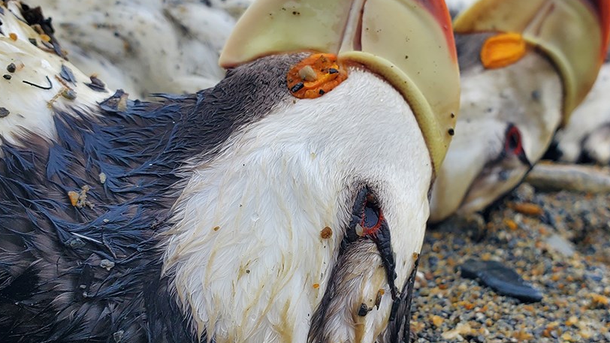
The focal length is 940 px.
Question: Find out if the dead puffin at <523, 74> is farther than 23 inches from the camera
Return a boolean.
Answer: false

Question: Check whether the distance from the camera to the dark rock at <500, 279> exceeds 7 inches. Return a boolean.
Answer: true

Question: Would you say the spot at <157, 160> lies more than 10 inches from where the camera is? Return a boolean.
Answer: false

